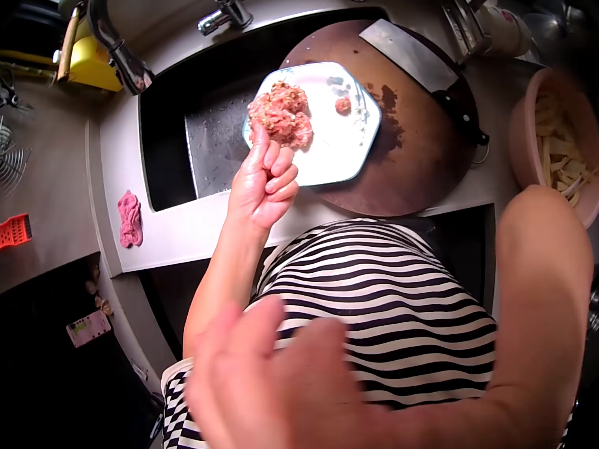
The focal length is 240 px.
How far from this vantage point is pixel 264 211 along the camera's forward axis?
270 mm

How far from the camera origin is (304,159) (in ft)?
1.23

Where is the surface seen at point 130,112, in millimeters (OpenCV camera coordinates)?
(-440, -289, 464)

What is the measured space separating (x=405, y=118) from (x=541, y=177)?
0.26 meters

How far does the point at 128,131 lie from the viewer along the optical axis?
1.554 feet

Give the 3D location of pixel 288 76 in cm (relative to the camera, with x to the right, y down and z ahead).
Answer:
(-2.2, -23.9, 33.9)

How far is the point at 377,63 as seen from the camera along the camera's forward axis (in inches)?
13.12

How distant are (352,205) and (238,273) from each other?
0.21 m

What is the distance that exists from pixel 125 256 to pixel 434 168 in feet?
2.46

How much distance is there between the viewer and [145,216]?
50.1cm

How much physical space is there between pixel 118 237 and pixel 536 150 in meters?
0.93

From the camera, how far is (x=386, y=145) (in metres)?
0.36

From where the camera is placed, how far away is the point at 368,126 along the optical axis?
33.8 cm

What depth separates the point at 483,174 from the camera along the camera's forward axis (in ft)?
1.19

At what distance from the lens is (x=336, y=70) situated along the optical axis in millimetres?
326

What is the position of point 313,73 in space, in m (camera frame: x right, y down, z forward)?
(0.018, -0.241, 0.335)
